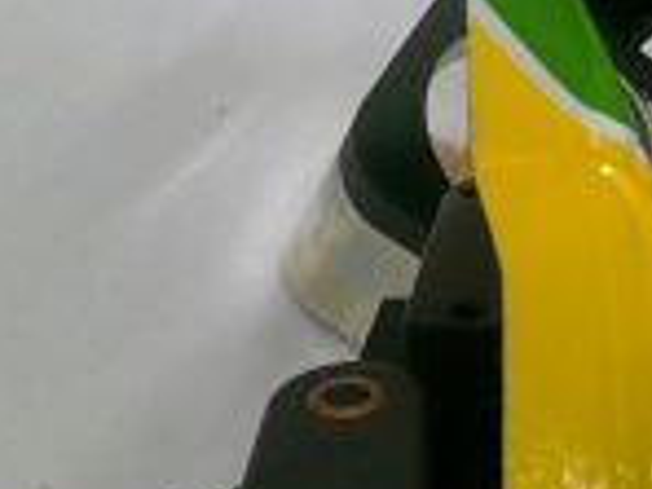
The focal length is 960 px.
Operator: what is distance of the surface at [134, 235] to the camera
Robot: 10.5 inches
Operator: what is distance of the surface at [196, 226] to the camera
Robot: 10.6 inches
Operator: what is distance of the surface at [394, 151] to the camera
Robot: 7.9 inches
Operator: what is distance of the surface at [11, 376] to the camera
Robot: 9.7 inches
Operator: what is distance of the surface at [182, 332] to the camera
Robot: 10.2 inches
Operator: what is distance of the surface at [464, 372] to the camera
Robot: 3.2 inches
